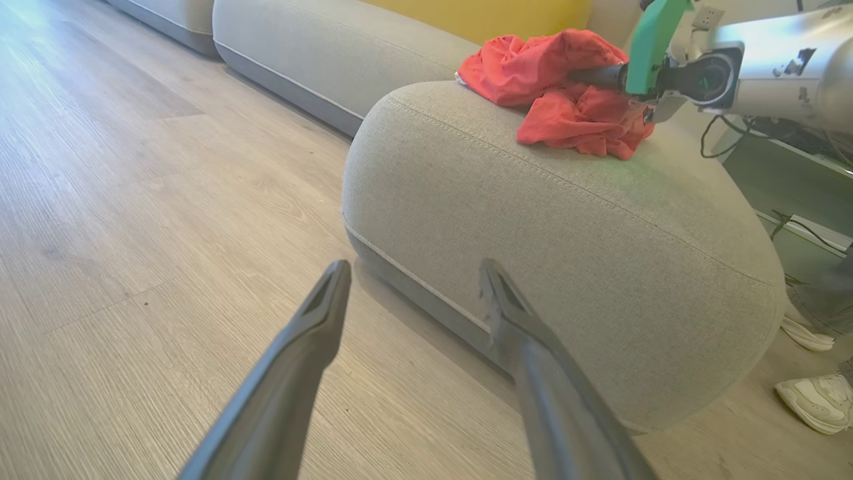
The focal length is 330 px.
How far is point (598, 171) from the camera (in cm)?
36.7
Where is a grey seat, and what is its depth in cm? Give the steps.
Pixel: (566, 233)
Edge pixels: (355, 137), (775, 335)
Size in pixels = √((775 - 355)² + (335 - 137)²) = 464 px
Actual size ≈ 55.7 cm
Distance from the camera = focal length · actual size / size in pixels = 330 · 55.7 / 464 = 39.6 cm
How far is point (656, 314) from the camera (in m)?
0.33
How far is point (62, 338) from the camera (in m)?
0.40
